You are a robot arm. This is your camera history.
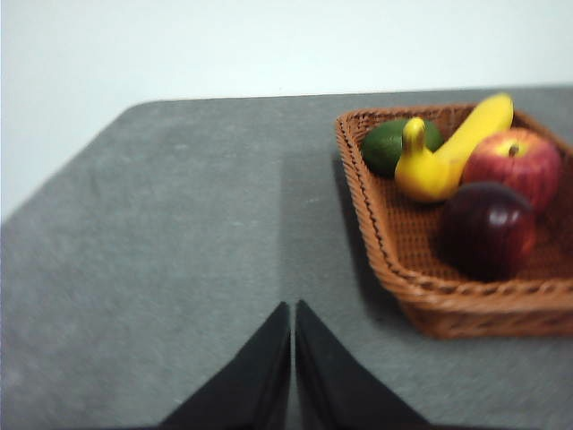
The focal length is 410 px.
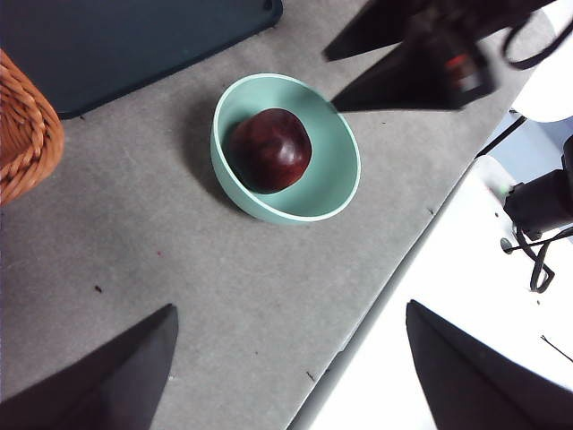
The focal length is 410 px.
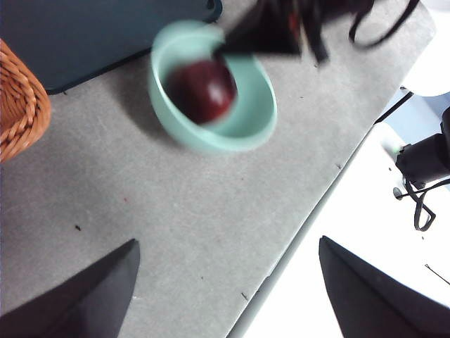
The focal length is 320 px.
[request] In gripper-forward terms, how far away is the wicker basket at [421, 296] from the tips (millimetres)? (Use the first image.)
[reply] I'd say 76 millimetres.
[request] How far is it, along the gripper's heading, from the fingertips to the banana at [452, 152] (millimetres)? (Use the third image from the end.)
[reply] 250 millimetres in the pointing direction.
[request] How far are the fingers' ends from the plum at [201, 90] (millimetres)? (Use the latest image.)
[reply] It's 195 millimetres.
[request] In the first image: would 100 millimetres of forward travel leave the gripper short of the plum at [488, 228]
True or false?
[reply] True
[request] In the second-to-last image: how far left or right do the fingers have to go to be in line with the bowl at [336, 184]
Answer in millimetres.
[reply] Probably 34 millimetres to the right.
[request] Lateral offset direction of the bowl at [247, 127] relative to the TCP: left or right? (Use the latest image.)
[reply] Right, I think.
